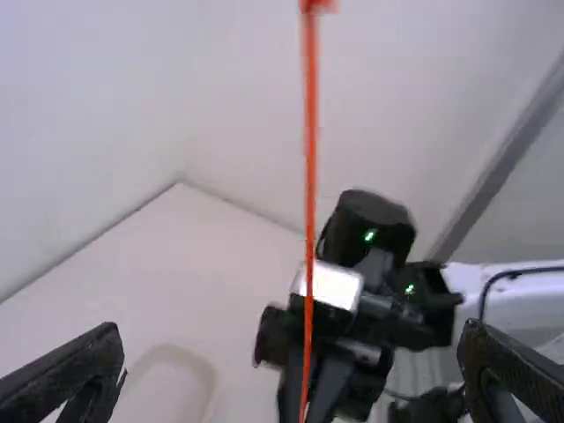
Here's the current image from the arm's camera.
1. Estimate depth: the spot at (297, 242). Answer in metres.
1.009 metres
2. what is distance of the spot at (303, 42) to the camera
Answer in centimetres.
80.7 centimetres
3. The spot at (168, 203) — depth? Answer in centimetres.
96.6 centimetres
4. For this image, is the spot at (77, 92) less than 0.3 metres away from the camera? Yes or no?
no
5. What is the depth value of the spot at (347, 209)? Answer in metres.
0.289 metres
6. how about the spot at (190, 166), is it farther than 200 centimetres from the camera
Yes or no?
no
